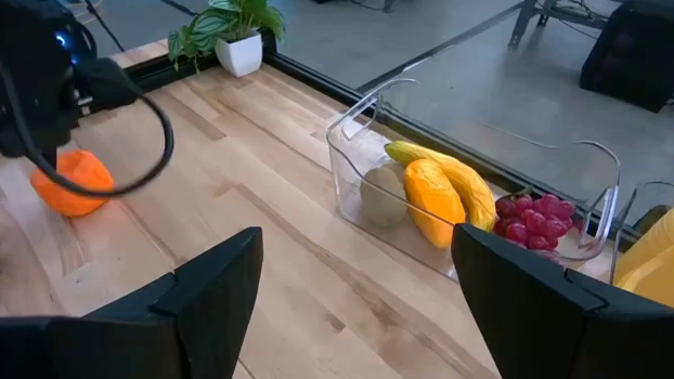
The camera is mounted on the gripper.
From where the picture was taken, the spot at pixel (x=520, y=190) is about 17.2 inches away.
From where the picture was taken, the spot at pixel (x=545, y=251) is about 12.7 inches away.
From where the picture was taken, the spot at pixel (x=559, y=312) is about 2.6 inches away.
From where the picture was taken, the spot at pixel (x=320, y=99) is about 23.5 inches away.
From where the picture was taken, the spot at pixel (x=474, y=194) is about 15.5 inches away.
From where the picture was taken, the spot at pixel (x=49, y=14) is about 8.7 inches away.
